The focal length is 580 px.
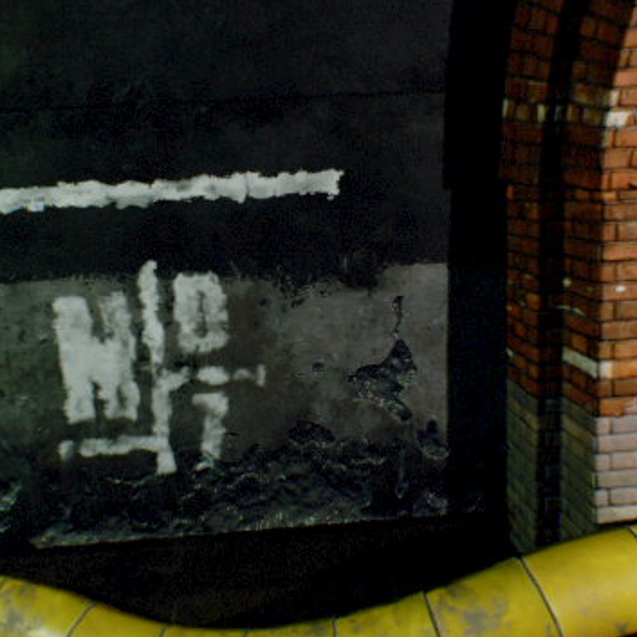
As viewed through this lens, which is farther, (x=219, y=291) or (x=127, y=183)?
(x=219, y=291)

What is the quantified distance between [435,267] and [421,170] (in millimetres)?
566

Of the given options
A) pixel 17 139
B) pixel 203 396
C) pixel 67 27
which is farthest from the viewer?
pixel 203 396

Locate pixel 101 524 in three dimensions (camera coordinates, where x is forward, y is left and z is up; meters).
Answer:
(3.51, 1.31, -1.22)

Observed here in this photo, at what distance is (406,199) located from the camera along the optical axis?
10.6 feet

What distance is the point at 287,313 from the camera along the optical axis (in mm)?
3327

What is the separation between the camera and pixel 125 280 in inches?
125

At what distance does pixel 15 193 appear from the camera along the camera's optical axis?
9.71ft

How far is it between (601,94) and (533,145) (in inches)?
15.8

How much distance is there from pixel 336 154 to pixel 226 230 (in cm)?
74

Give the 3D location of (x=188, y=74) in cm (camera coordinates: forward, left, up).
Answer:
(283, 67, 126)

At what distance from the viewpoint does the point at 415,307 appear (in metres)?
3.41

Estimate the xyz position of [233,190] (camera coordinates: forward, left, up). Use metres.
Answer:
(3.10, 0.47, 0.71)

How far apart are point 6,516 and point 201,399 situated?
1.36m

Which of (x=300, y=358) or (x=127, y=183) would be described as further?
(x=300, y=358)

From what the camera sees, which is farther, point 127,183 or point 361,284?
point 361,284

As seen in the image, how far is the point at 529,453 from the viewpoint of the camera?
3.31 meters

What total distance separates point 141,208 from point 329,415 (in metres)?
1.62

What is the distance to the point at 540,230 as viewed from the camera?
2.98 m

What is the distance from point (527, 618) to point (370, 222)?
2.00m

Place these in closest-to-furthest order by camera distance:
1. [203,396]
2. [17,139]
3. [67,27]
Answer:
[67,27] < [17,139] < [203,396]

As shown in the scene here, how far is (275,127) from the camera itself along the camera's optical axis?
300cm

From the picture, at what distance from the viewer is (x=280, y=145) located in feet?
9.98
